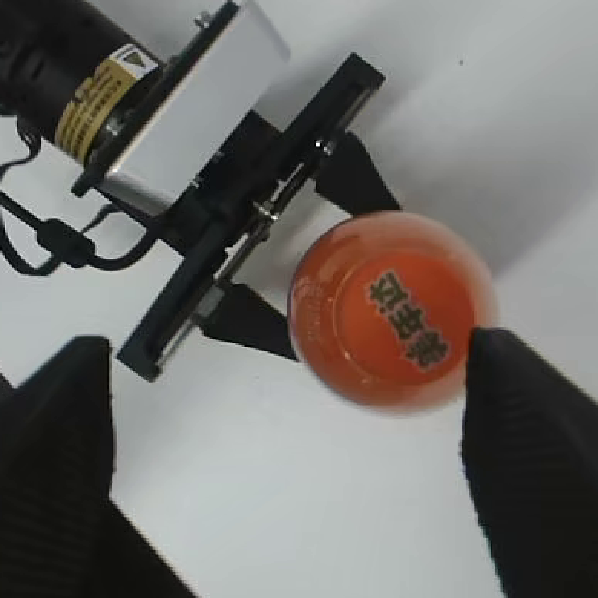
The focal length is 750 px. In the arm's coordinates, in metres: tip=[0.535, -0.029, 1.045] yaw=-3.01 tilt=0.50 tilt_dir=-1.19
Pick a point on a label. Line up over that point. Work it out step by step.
Label: pixel (100, 92)
Going straight down, the gripper lands at: (317, 357)
Error right in the picture ≈ -0.090 m
Error up in the picture ≈ 0.089 m
Picture right, in the arm's axes = (cos(yaw), sin(yaw)) = (cos(-3.01), sin(-3.01)) = (-0.991, -0.131)
Picture up, in the arm's axes = (-sin(yaw), cos(yaw)) = (0.131, -0.991)
Move = error right * picture right + error up * picture up = -0.090 * (-0.991, -0.131) + 0.089 * (0.131, -0.991) = (0.101, -0.076) m
Target = tip + move = (0.535, -0.029) + (0.101, -0.076) = (0.636, -0.105) m
Length of the move = sqrt(0.101^2 + (-0.076)^2) = 0.126 m
Lined up to begin with (within 0.02 m)? 0.126 >= 0.02, so no
